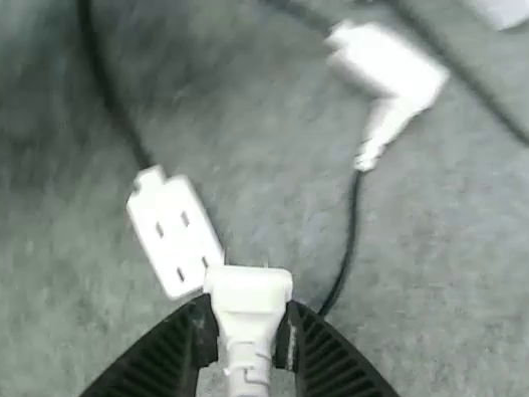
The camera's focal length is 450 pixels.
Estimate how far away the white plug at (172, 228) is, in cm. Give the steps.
True size ≈ 3.0 cm
Edges: (142, 243), (204, 213)
Size in the image = √((204 − 142)² + (243 − 213)²) = 69 px
Distance from the camera = focal length × true size / size in the image = 450 × 3.0 / 69 = 19.6 cm
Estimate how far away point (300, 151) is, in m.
0.23
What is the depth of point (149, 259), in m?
0.21
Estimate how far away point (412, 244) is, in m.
0.26
